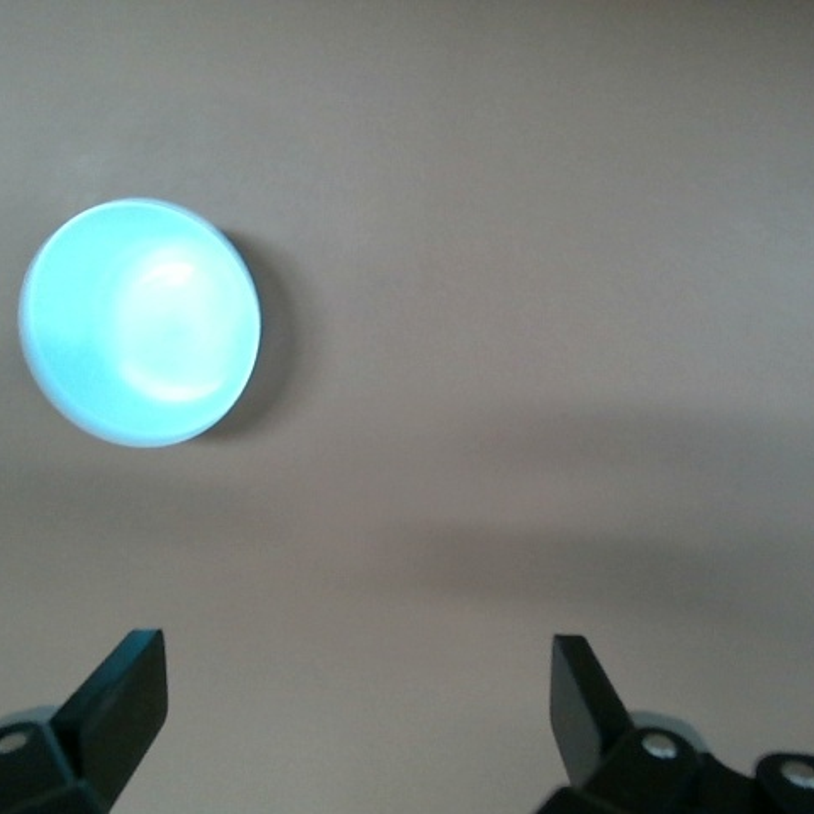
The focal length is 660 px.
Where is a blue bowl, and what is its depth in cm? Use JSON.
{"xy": [138, 301], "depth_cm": 35.8}
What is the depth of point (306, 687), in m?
0.401
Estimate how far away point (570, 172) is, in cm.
34.3
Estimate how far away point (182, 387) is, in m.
0.366
